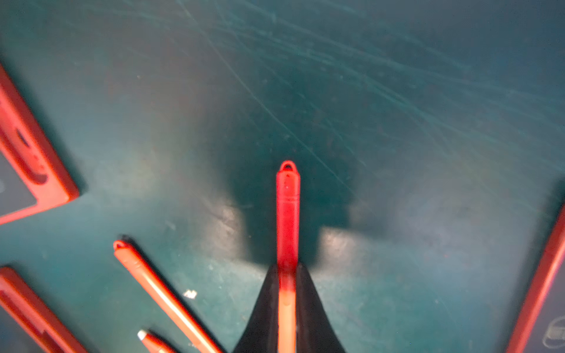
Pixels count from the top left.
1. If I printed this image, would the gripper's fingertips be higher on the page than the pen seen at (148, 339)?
Yes.
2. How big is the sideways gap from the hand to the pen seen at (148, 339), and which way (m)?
Something like 0.076 metres to the left.
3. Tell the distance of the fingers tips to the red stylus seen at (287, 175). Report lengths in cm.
5.0 centimetres in a straight line.
